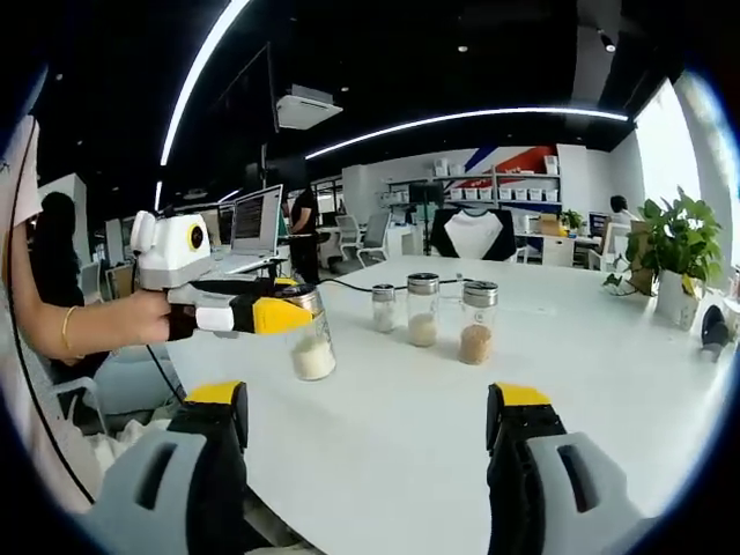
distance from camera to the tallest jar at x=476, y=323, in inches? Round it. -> around 13 inches
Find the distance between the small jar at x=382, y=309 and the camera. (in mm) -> around 457 millimetres
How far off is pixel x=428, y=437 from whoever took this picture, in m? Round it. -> around 0.22 metres
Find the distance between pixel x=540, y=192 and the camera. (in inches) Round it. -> around 138 inches
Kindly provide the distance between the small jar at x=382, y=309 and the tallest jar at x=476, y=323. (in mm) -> around 188 millimetres
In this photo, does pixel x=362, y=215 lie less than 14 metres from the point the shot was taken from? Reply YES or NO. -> YES
